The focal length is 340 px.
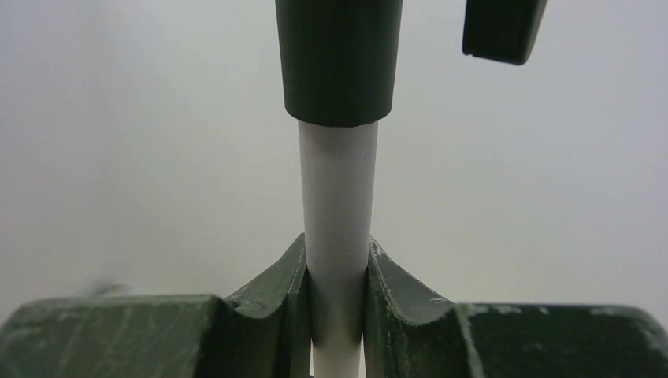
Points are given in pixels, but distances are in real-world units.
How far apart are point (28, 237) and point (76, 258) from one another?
124 mm

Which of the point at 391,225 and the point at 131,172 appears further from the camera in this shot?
the point at 131,172

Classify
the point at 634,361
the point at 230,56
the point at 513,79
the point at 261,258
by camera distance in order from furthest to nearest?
the point at 261,258
the point at 230,56
the point at 513,79
the point at 634,361

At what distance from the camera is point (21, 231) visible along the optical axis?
664mm

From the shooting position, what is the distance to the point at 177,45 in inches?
24.86

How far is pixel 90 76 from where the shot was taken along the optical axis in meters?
0.726

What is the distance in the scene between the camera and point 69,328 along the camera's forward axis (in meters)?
0.032

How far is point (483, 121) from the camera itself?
1.614 ft

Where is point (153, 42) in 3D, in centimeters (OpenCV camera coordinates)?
(-35.8, -29.0, 64.8)

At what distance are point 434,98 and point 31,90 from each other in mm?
712

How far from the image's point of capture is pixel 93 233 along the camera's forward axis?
31.80 inches

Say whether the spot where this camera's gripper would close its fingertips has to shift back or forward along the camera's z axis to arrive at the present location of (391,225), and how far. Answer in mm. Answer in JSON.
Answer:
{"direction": "forward", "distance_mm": 435}

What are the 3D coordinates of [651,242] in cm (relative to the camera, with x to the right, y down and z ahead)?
(42.1, 6.6, 45.9)

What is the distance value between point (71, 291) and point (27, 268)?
0.422ft

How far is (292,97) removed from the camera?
2.96 inches

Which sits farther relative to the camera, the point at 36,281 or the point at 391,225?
the point at 36,281

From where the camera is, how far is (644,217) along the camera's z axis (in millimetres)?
454

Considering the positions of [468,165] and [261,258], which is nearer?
[468,165]

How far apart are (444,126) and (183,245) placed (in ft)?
2.038

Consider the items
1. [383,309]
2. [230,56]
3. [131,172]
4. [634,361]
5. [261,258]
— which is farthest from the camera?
[131,172]

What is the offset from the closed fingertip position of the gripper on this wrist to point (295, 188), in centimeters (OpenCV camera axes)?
(-8.0, -3.6, 48.2)

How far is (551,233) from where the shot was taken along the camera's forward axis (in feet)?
1.636

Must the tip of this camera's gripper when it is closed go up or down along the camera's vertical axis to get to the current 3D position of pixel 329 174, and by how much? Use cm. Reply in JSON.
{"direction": "up", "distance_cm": 3.1}

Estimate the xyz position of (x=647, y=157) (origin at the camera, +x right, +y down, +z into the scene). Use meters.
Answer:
(0.396, -0.046, 0.437)

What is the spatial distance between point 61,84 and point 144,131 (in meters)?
0.164

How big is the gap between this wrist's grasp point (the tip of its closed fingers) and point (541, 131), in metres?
0.441

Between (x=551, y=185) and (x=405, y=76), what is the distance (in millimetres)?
263
